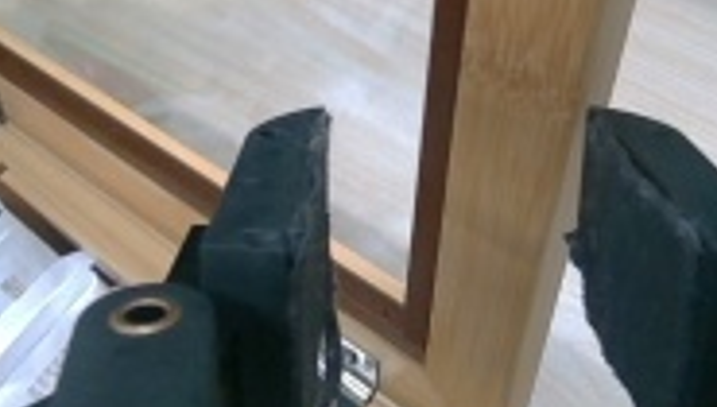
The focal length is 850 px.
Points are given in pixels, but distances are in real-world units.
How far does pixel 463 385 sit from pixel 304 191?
0.09m

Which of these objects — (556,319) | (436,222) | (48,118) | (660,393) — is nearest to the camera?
(660,393)

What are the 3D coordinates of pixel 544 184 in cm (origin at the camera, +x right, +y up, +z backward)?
(2.5, 0.3, -11.4)

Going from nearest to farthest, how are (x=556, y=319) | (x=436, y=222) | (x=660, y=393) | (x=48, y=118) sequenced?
(x=660, y=393) < (x=436, y=222) < (x=48, y=118) < (x=556, y=319)

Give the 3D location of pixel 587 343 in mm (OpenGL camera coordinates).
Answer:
(67, -41, -251)

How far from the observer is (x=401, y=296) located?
0.534 ft

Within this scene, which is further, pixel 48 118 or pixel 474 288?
pixel 48 118

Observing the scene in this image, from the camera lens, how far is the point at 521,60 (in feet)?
0.31

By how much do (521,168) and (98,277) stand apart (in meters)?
0.14

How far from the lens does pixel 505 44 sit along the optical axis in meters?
0.10

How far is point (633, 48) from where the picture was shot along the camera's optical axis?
0.983ft

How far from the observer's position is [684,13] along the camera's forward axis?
0.30 metres

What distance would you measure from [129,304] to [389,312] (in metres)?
0.10

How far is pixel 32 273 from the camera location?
0.24 m

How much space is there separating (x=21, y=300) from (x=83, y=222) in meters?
0.03

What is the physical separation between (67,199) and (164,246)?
3.3 cm

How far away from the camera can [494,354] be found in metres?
0.15

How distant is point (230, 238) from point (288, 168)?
1.5 centimetres

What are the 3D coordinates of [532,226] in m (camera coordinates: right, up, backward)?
(0.026, -0.003, -0.124)

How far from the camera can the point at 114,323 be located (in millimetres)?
70

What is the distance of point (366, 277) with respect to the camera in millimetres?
168

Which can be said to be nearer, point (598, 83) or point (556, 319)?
point (598, 83)
